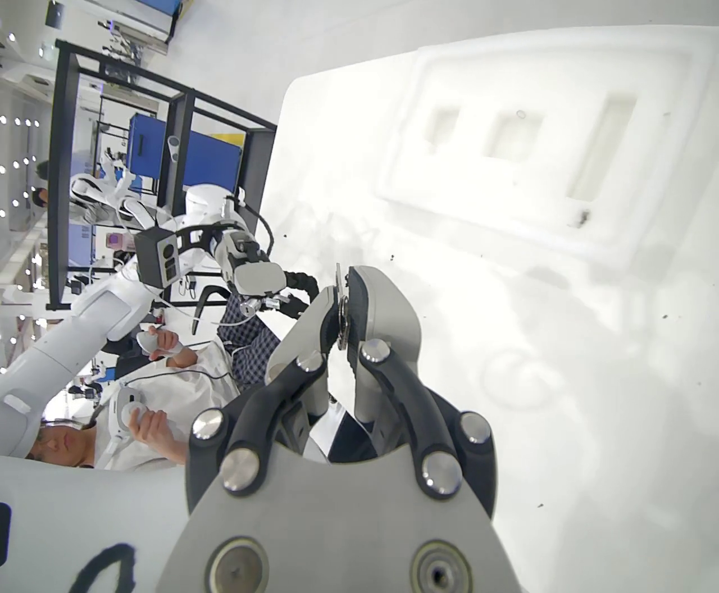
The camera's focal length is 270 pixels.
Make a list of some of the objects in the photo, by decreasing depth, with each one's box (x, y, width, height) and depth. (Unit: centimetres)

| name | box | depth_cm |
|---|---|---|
| blue cabinet | [127, 114, 115, 77] | 183.6 |
| black metal frame | [47, 40, 229, 270] | 66.5 |
| white foam tray | [376, 26, 340, 242] | 24.1 |

